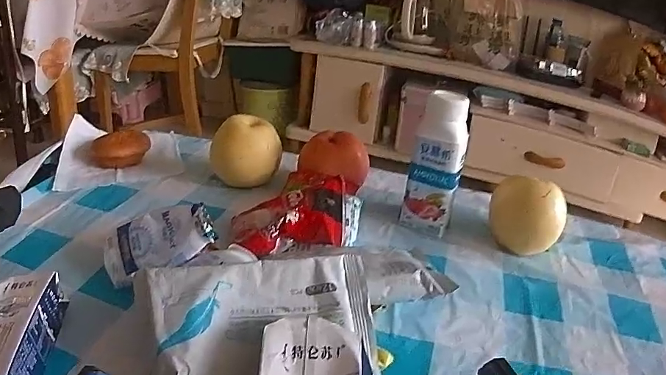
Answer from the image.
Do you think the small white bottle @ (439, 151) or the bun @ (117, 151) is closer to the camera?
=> The small white bottle
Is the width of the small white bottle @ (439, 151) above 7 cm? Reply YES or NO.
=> NO
